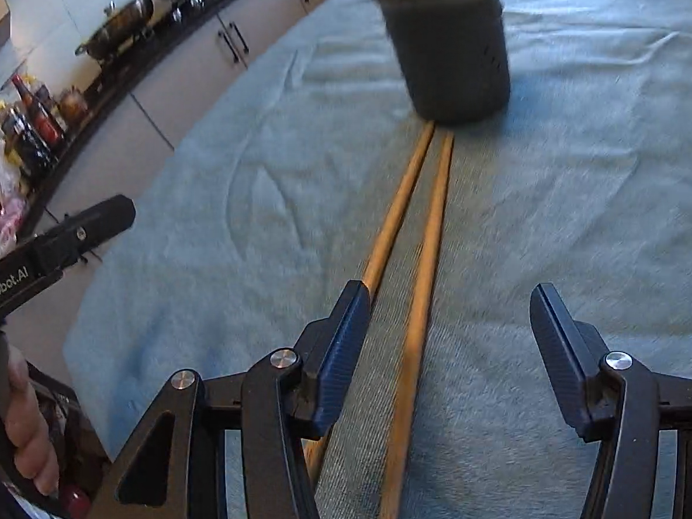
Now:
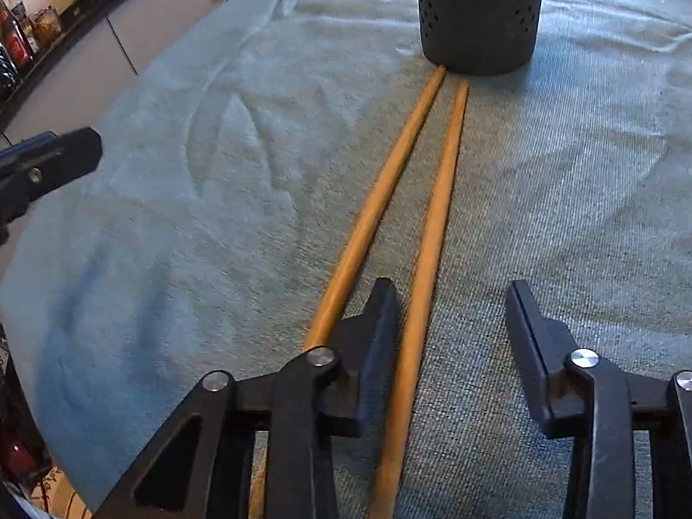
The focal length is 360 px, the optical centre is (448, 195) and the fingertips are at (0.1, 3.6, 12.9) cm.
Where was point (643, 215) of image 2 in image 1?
[611, 232]
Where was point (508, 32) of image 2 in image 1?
[479, 83]
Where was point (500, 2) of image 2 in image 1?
[465, 60]
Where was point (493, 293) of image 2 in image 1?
[477, 315]
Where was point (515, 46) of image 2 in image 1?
[488, 94]
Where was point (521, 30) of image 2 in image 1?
[490, 79]
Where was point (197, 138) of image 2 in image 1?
[234, 210]
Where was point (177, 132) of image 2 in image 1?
[216, 206]
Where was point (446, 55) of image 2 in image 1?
[432, 112]
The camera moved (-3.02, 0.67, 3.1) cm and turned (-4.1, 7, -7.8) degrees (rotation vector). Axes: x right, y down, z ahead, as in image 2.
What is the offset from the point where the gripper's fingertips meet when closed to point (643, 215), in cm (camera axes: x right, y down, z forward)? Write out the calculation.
In image 1: (611, 232)
Lens distortion: too large to triangulate
Depth by eye ≈ 14.6 cm
Right of the camera ≈ 8.9 cm
Down from the camera ≈ 0.9 cm
Offset = (right, down, depth) - fingertips = (8.9, 0.9, 14.6) - (0.1, 3.6, 12.9) = (8.8, -2.7, 1.7) cm
Between the fingers? no
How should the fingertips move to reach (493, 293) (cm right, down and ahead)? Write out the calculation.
In image 1: (477, 315)
Lens distortion: small
With the camera's turn undone = (477, 315) rotated by (4.1, -7, 7.8) degrees = (418, 287)
Shift in x = 418 - 493 = -75 px
Pixels from centre = 418 - 448 = -30 px
Depth = (focal length × move right - pixels from centre × move ahead) / shift = (360 × (-3.02) - (-30) × 3.1) / (-75) = (-1087.2 - (-93)) / (-75) = -994.2 / (-75) = 13.3 cm
Right of the camera = (x - centre x) × depth / focal length = (493 - 448) × 13.3 / 360 = 1.7 cm
Down from the camera = (y - centre y) × depth / focal length = (293 - 195) × 13.3 / 360 = 3.6 cm
Offset = (right, down, depth) - fingertips = (1.7, 3.6, 13.3) - (0.1, 3.6, 12.9) = (1.6, 0.0, 0.4) cm
Between the fingers? yes
